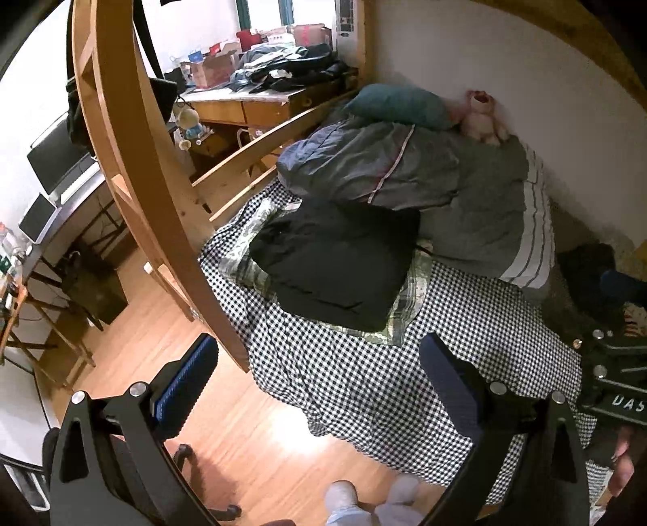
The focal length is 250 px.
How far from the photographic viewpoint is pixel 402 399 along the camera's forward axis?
45.4 centimetres

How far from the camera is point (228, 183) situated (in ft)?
2.184

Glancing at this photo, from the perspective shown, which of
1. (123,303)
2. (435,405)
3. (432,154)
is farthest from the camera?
(123,303)

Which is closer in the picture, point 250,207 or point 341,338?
point 341,338

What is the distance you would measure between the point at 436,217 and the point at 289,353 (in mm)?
514

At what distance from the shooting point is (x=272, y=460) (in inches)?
27.43

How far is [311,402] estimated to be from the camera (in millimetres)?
495

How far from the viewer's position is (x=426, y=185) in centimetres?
65.0

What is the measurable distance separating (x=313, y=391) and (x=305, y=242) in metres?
0.336

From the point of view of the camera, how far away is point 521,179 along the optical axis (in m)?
0.616

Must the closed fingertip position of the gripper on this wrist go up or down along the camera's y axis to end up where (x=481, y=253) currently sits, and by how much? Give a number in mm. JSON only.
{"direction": "up", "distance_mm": 72}

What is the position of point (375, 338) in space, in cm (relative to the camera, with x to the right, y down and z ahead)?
(11.8, 15.3, 50.9)

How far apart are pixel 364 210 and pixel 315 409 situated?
1.587 ft

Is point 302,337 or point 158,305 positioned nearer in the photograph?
point 302,337

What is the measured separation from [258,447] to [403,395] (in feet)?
2.097

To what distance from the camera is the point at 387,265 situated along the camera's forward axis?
528 mm

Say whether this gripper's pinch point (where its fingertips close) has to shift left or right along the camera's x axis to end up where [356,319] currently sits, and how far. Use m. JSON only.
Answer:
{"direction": "right", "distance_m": 0.072}

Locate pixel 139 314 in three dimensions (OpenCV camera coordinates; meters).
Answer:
(-0.973, 0.255, 1.037)

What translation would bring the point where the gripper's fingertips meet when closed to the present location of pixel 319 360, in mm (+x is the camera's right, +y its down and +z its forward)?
(-4, 170, 382)

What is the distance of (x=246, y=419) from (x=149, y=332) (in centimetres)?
65.7

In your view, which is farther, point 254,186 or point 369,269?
point 254,186

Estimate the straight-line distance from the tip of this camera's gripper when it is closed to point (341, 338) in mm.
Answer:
421

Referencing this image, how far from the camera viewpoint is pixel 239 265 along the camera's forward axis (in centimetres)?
58.3

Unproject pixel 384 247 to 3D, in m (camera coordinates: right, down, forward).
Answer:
(0.144, -0.044, 0.547)

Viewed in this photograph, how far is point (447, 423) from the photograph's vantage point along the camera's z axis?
0.407 meters

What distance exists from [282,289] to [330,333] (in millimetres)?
146

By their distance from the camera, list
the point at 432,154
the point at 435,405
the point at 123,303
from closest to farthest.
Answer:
the point at 435,405
the point at 432,154
the point at 123,303
